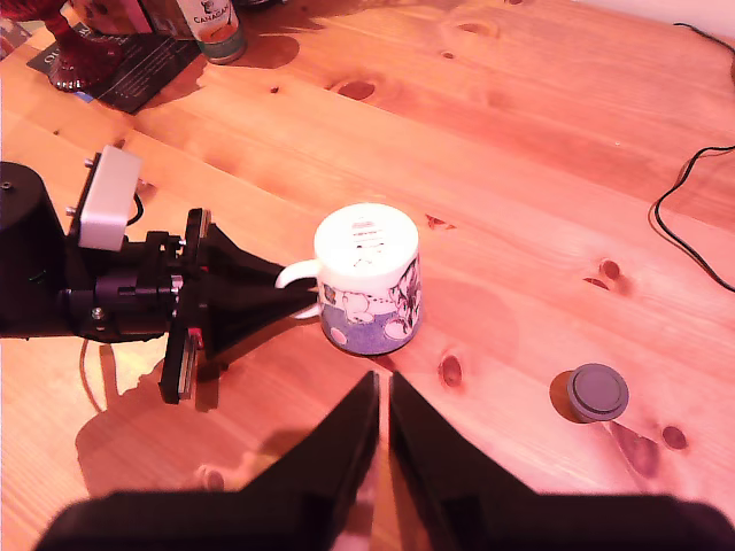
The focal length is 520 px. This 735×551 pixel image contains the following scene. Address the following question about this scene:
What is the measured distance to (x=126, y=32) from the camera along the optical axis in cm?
64.0

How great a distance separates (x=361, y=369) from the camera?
15.64 inches

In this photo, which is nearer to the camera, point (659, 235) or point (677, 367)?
point (677, 367)

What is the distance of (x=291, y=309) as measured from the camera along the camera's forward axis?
0.38 metres

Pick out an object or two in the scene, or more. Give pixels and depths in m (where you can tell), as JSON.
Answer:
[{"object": "can", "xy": [213, 24], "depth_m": 0.567}, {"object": "cup", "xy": [369, 276], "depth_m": 0.321}, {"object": "black cable", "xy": [656, 211]}]

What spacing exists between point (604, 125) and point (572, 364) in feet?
0.77

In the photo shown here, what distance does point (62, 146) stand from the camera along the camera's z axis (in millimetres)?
571

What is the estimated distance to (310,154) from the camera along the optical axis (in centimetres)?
51.4

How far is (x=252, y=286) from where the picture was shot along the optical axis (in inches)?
14.17

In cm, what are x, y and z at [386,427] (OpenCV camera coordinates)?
(0.3, 3.5, 11.9)

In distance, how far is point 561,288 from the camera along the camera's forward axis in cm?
40.8

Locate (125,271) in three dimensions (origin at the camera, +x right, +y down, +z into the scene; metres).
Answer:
(-0.152, -0.002, 0.320)

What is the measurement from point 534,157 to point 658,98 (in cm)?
13.2

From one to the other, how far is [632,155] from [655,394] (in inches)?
8.43

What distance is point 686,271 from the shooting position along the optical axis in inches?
15.76

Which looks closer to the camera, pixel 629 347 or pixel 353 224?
pixel 353 224

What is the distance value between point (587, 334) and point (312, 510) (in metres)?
0.37

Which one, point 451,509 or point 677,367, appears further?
point 677,367
